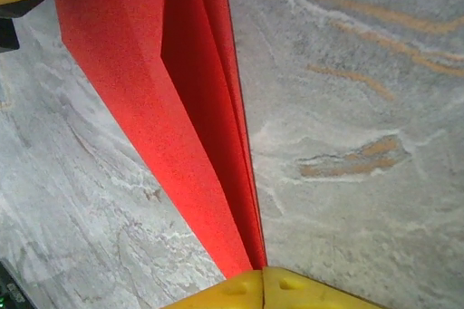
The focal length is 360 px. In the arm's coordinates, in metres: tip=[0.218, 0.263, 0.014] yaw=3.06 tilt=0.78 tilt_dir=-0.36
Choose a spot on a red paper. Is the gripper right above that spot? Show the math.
Red paper: at (146, 26)
Where the gripper would land: (270, 284)
Offset right in the picture ~ -0.048 m
Offset up in the picture ~ 0.069 m
Picture right, in the arm's axes = (cos(yaw), sin(yaw)) = (cos(3.06), sin(3.06)) = (-0.997, 0.082)
Picture up, in the arm's axes = (-sin(yaw), cos(yaw)) = (-0.082, -0.997)
Move = offset right * picture right + offset up * picture up = -0.048 * (-0.997, 0.082) + 0.069 * (-0.082, -0.997) = (0.042, -0.073) m
Goal = tip + move = (0.218, 0.263) + (0.042, -0.073) = (0.260, 0.190) m
Length of the move = sqrt(0.042**2 + (-0.073)**2) = 0.084 m
Lined up (within 0.02 m)? 0.084 >= 0.02, so no
